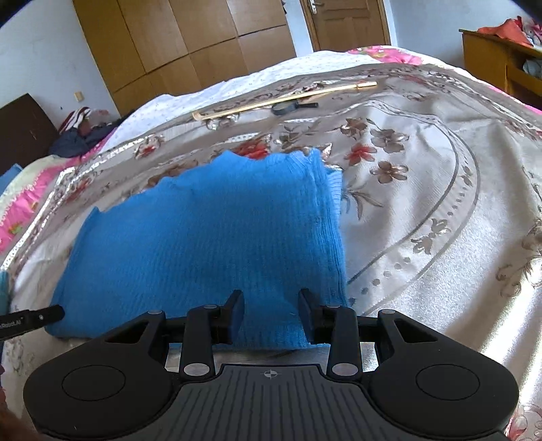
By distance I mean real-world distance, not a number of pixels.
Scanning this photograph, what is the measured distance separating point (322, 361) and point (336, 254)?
2.83 inches

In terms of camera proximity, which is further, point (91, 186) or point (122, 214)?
point (91, 186)

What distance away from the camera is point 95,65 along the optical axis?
4.841ft

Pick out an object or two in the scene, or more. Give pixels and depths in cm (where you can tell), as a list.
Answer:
- long wooden stick (285,98): 51.3 cm
- wooden cabinet (501,64)

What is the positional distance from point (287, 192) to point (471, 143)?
25.4 cm

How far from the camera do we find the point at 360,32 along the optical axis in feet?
6.230

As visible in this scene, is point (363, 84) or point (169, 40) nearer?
point (363, 84)

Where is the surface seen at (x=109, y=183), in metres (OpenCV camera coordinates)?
(-0.384, -0.120, 0.505)

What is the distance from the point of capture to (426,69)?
54.7 centimetres

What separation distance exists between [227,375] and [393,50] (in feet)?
4.054

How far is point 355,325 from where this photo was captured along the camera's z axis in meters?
0.078

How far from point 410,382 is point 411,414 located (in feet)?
0.035

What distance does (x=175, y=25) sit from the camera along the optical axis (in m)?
1.404

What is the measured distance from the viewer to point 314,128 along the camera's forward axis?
0.352 metres

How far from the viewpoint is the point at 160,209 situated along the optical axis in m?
0.281

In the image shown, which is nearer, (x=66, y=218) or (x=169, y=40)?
(x=66, y=218)

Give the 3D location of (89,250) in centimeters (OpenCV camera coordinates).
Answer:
(-23.5, 2.1, 26.5)

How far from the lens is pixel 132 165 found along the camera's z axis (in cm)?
53.7
